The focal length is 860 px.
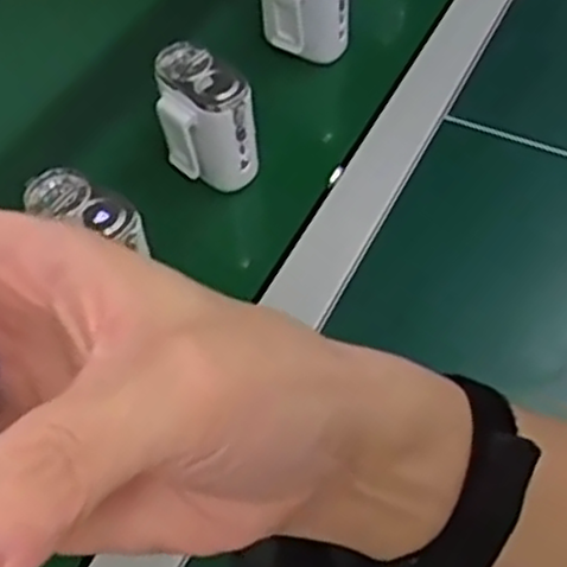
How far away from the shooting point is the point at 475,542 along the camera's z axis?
25.7 cm

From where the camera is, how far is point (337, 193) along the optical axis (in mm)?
919

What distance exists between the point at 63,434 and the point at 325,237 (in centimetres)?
78.4

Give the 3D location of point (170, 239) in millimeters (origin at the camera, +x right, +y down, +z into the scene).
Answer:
(-79, -31, 604)

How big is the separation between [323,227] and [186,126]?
40.3cm

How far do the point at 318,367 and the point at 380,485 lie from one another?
0.159 ft

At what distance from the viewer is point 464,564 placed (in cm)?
26.2

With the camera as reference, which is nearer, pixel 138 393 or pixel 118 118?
pixel 138 393

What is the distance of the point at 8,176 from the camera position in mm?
598

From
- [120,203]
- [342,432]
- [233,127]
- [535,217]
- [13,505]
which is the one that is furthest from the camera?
[535,217]

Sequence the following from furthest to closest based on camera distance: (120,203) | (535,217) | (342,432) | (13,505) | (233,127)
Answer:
(535,217) → (233,127) → (120,203) → (342,432) → (13,505)

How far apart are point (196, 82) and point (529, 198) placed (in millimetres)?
255

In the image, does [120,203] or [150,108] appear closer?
[120,203]

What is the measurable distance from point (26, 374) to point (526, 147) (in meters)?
0.472

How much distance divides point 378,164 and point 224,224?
0.323 m

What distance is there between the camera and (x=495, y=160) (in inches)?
24.10

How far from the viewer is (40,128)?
0.581m

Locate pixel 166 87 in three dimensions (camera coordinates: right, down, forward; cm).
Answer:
(-7.4, -12.4, 54.1)

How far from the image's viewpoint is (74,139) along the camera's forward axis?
1.898 feet

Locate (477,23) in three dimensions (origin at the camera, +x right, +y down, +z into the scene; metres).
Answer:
(0.177, -0.237, 0.767)

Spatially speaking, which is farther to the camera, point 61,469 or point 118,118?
point 118,118

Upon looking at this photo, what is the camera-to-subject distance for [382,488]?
235 millimetres

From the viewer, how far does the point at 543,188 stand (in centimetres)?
60.7
